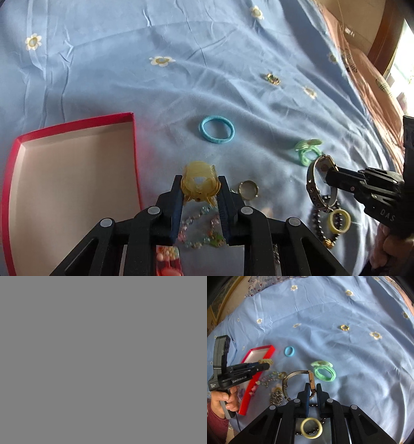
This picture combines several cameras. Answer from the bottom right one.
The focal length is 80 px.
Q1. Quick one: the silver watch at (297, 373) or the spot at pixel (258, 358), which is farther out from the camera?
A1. the spot at pixel (258, 358)

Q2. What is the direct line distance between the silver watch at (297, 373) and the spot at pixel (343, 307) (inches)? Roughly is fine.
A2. 14in

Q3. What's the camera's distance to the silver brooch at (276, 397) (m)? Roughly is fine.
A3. 0.16m

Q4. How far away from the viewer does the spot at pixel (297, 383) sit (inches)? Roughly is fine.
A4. 7in

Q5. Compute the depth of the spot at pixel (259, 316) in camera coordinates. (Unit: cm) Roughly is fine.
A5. 40cm

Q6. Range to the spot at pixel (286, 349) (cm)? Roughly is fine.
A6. 25cm

